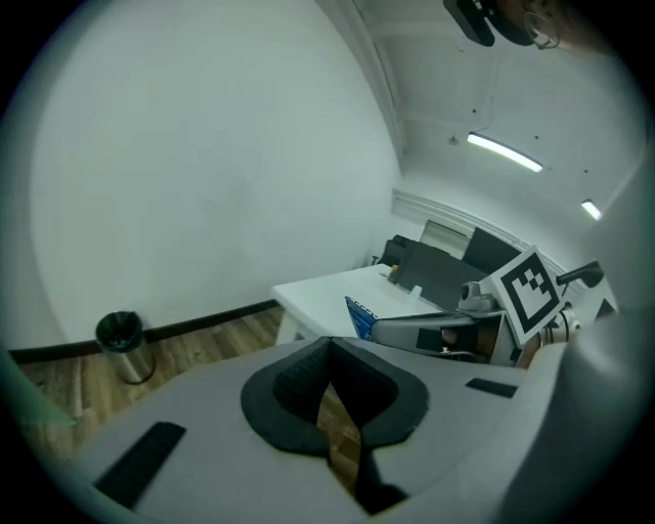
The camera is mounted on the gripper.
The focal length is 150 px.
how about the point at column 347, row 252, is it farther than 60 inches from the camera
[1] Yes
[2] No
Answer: 1
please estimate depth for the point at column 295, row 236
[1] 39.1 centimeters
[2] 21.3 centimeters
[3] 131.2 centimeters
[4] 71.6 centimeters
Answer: 3
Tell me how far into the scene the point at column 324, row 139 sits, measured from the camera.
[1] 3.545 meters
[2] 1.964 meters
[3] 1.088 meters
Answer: 3
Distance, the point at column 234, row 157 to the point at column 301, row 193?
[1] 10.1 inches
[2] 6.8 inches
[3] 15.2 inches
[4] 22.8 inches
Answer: 4
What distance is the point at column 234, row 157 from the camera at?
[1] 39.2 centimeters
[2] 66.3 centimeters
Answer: 2
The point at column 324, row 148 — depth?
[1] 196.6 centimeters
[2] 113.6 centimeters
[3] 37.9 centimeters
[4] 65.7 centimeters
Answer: 2
